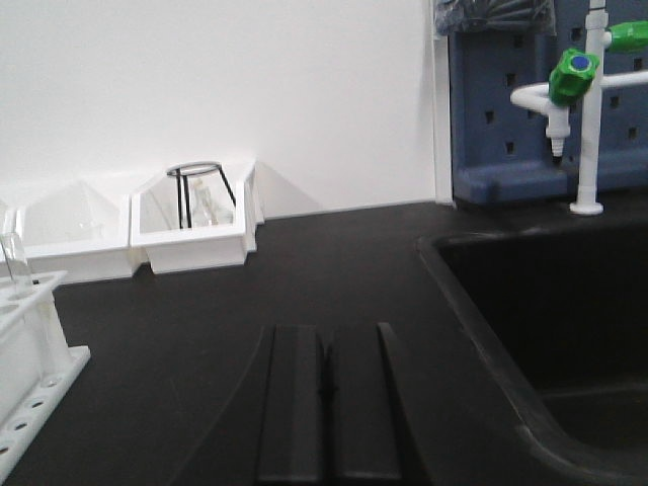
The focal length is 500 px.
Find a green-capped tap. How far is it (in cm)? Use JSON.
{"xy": [573, 76], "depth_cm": 51.3}
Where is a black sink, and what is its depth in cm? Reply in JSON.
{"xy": [567, 334], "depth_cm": 75.4}
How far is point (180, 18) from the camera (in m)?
0.810
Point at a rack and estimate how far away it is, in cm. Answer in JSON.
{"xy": [25, 370], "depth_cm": 42.9}
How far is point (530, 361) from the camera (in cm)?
76.6
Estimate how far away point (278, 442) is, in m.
0.076
